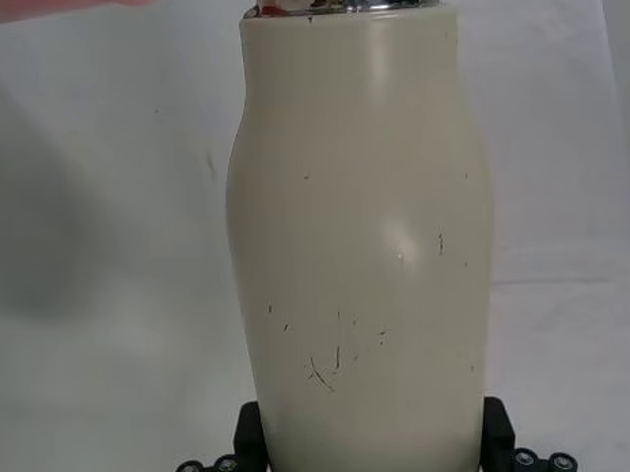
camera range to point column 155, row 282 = 0.266 meters
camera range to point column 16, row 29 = 0.210 meters
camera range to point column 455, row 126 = 0.112 meters
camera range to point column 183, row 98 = 0.327 meters
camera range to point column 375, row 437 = 0.131 meters
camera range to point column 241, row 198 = 0.119 meters
